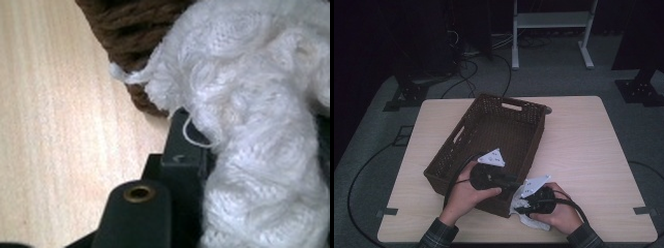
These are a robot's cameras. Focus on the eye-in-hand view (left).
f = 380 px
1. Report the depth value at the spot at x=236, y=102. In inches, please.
2.9 in
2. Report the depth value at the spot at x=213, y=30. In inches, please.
3.0 in
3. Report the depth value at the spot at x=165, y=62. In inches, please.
3.4 in
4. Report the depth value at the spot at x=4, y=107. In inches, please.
5.9 in
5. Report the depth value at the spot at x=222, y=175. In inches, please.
2.7 in
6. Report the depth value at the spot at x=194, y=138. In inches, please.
3.1 in
